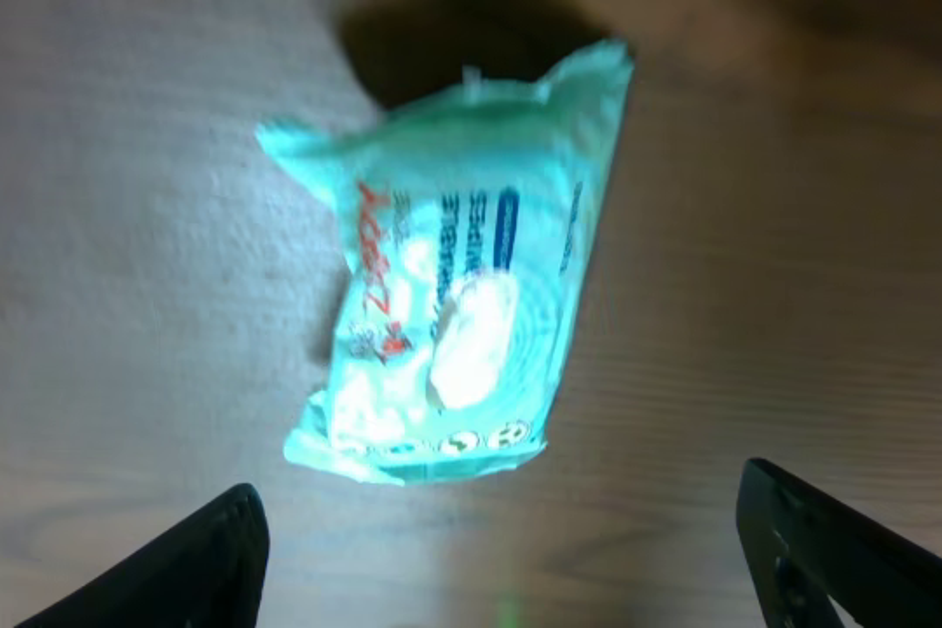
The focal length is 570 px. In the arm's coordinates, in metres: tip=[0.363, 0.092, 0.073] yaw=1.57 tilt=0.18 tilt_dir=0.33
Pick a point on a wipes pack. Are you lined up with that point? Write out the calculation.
Wipes pack: pixel (463, 191)
Where the gripper would land: (473, 356)
Gap right in the image: about -0.001 m
Gap up in the image: about 0.040 m
Image right, in the arm's axes = (cos(yaw), sin(yaw)) = (cos(1.57), sin(1.57)) = (0.001, 1.000)
Image up, in the arm's axes = (-sin(yaw), cos(yaw)) = (-1.000, 0.001)
Move = gap right * image right + gap up * image up = -0.001 * (0.001, 1.000) + 0.040 * (-1.000, 0.001) = (-0.040, -0.001) m
New position = tip + move = (0.363, 0.092) + (-0.040, -0.001) = (0.323, 0.091) m
Length of the move = sqrt((-0.040)^2 + (-0.001)^2) = 0.040 m
Lined up (within 0.02 m)? 0.040 >= 0.02, so no
